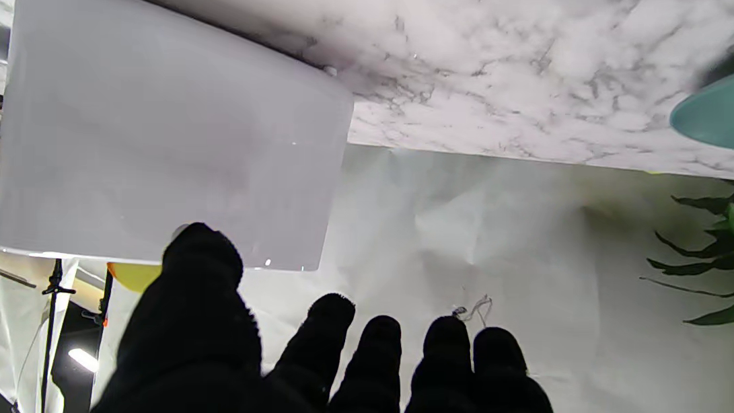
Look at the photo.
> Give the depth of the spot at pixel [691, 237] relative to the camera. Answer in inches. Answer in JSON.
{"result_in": 26.1}
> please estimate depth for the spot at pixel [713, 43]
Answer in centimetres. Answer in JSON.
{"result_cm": 18.3}
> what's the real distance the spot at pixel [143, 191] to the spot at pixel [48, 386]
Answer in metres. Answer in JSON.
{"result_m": 1.591}
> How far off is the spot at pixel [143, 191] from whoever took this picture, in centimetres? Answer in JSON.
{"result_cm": 21.5}
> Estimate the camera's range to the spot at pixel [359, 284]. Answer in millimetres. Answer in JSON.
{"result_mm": 913}
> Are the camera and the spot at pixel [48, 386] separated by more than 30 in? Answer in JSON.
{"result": true}
